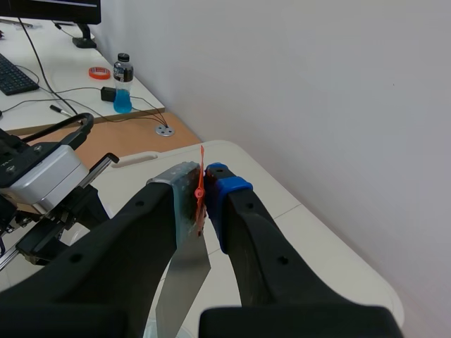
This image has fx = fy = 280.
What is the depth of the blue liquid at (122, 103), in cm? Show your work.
Actual size ≈ 8.9 cm
Edges: (122, 89), (122, 113)
Size in pixels = 113 − 89 = 24 px
Distance = focal length × actual size ÷ size in pixels = 280 × 8.9 ÷ 24 = 103.8 cm
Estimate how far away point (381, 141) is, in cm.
59.0
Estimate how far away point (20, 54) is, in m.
1.200
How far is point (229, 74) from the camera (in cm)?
86.5
